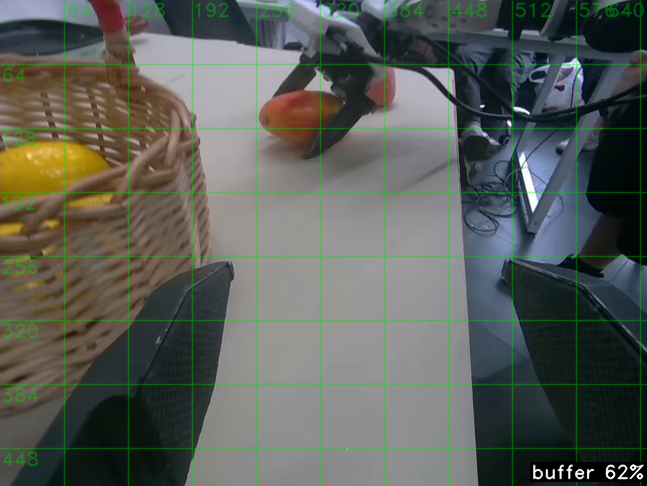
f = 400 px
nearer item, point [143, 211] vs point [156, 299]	point [156, 299]
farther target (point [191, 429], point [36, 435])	point [36, 435]
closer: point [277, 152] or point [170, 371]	point [170, 371]
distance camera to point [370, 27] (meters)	0.367
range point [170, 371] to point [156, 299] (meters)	0.016
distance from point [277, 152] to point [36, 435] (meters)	0.311
